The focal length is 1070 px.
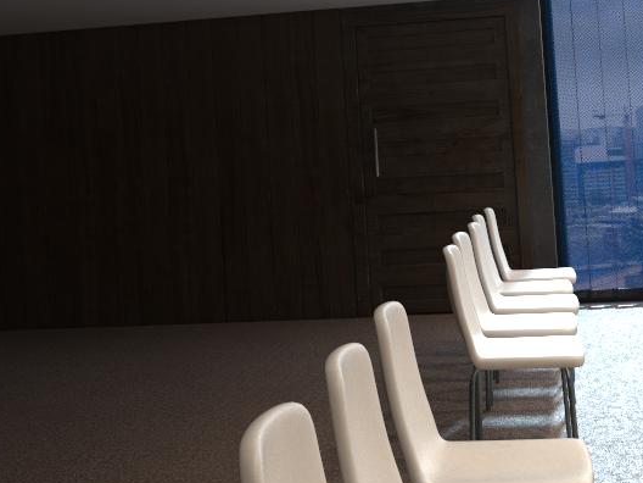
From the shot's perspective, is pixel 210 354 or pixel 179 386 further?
pixel 210 354

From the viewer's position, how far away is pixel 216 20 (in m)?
8.63

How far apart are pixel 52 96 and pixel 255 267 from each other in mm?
2231

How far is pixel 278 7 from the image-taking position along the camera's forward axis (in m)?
8.21

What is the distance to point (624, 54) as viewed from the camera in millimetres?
8176

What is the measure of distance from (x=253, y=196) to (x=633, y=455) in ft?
15.5

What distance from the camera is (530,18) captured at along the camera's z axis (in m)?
8.08

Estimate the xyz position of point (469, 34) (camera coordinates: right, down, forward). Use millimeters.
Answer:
(1162, -1616, 8232)

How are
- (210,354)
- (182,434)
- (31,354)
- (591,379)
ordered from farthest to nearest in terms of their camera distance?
(31,354), (210,354), (591,379), (182,434)

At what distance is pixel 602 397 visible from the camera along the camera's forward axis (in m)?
5.51

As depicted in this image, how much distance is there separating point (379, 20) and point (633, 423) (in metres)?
4.34

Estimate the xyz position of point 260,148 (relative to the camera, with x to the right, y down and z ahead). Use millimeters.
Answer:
(-495, -753, 8648)

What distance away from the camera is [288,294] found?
343 inches

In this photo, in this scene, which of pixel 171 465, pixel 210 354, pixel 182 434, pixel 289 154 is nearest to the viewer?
pixel 171 465

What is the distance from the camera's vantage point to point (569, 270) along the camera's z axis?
22.6 feet

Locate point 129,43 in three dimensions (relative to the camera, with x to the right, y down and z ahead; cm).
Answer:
(-159, -163, 881)

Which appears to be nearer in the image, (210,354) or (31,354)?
(210,354)

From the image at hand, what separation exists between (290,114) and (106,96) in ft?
5.16

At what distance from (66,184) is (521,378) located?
4.57 m

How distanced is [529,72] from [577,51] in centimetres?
46

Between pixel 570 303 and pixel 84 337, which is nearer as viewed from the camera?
pixel 570 303

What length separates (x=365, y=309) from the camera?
8.58 m

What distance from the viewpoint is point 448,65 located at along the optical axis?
27.1 feet
